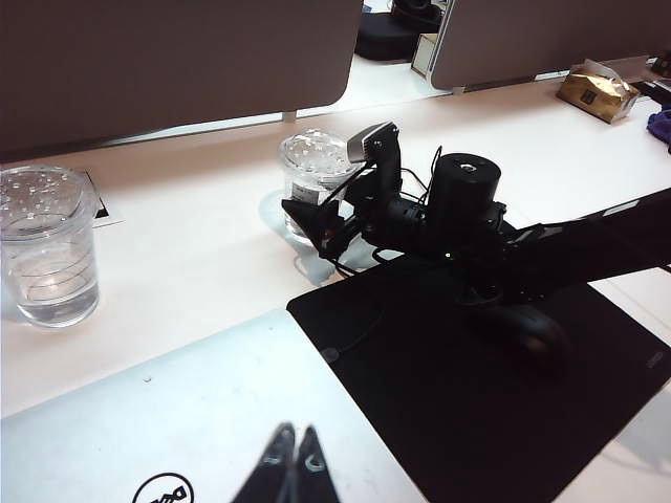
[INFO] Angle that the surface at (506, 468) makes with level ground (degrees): 1
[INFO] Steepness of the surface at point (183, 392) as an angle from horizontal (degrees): 1
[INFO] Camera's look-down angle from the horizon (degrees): 42
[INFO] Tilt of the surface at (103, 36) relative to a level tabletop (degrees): 86
